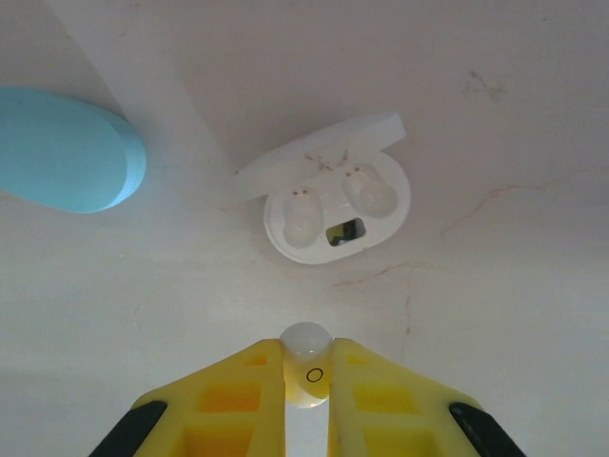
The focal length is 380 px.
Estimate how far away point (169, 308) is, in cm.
17.9
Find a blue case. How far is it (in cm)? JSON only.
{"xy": [62, 152], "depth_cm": 13.4}
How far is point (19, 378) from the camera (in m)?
0.189
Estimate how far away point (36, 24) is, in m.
0.145
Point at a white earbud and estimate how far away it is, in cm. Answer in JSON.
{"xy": [306, 345], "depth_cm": 8.7}
